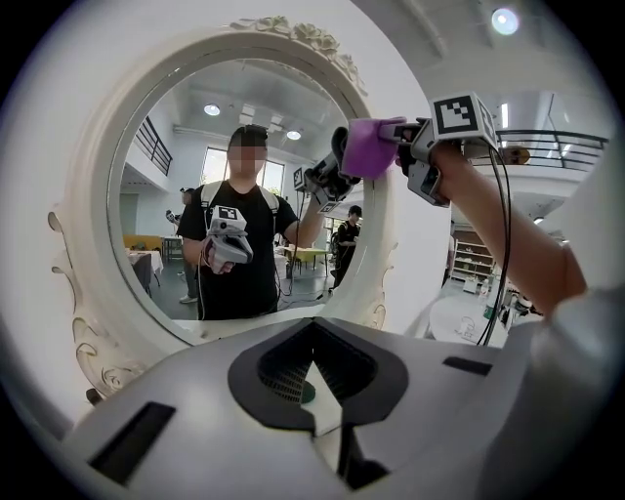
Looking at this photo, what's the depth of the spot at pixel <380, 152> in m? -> 0.244
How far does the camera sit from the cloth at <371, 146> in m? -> 0.242
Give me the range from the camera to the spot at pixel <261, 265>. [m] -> 0.645
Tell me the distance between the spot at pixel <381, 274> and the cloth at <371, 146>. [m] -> 0.279
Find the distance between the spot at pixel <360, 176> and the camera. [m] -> 0.282
